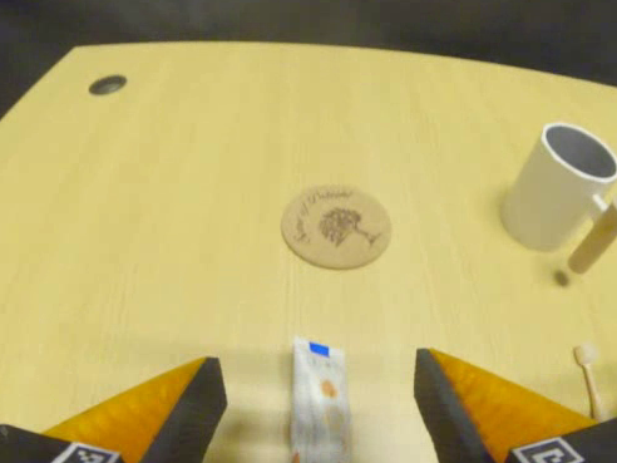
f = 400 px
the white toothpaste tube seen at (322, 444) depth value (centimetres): 19
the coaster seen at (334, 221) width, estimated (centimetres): 9
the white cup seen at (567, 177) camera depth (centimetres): 28
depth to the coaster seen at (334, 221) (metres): 0.35
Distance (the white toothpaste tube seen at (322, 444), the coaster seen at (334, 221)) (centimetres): 21
